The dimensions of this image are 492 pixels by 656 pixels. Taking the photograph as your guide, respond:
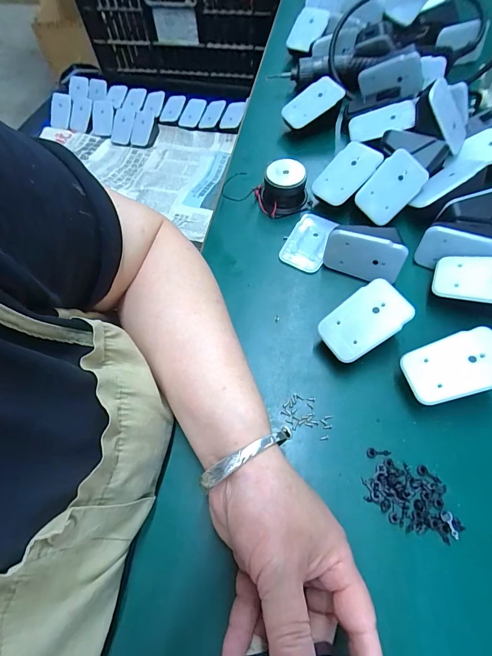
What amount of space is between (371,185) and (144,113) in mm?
605

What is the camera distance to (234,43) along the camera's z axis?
2.659 feet

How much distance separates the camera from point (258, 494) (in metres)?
0.187

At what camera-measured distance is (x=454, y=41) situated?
1.465ft

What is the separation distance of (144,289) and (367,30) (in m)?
0.439

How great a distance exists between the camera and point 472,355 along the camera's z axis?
260 millimetres

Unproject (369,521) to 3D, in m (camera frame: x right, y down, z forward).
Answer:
(0.086, 0.136, 0.248)

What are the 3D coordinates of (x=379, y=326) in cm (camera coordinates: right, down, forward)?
(10.4, -0.1, 27.7)

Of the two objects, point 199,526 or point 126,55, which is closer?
point 199,526

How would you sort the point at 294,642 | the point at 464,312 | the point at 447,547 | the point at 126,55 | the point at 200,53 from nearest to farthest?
the point at 294,642 < the point at 447,547 < the point at 464,312 < the point at 200,53 < the point at 126,55

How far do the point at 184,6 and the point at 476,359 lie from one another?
913 millimetres

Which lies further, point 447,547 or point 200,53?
point 200,53

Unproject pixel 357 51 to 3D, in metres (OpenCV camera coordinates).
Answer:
(0.139, -0.347, 0.443)

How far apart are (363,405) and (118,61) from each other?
113.3cm

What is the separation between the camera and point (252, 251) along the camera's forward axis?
14.16 inches

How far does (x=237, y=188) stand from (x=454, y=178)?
8.32 inches

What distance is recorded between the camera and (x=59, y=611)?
6.95 inches

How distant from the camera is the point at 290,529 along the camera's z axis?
182mm

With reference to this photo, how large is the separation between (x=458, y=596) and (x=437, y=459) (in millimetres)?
83

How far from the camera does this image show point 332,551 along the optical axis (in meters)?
0.189

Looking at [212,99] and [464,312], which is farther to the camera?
[212,99]

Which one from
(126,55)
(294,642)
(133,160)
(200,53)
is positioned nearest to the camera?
(294,642)

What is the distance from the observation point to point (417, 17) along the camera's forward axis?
474 millimetres
